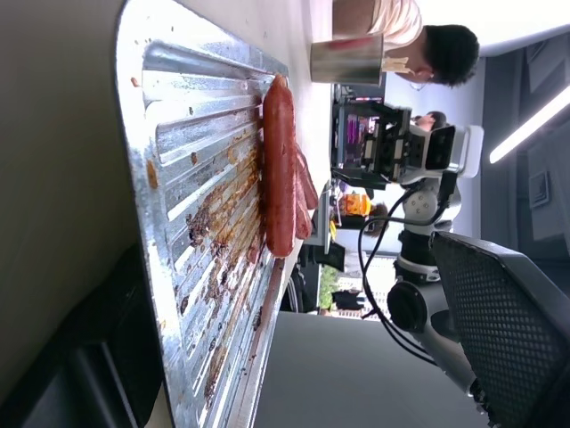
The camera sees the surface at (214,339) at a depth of 99 mm.
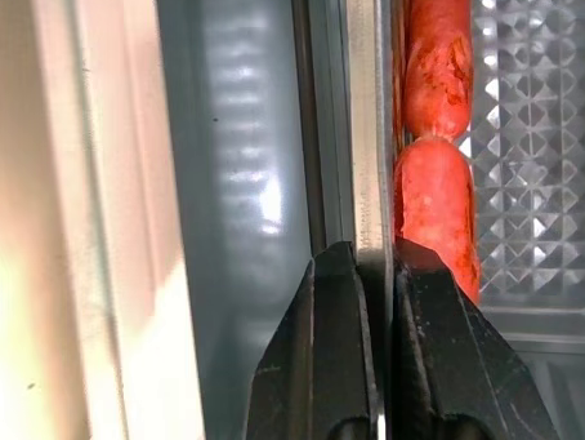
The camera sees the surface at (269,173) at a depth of 249 mm.
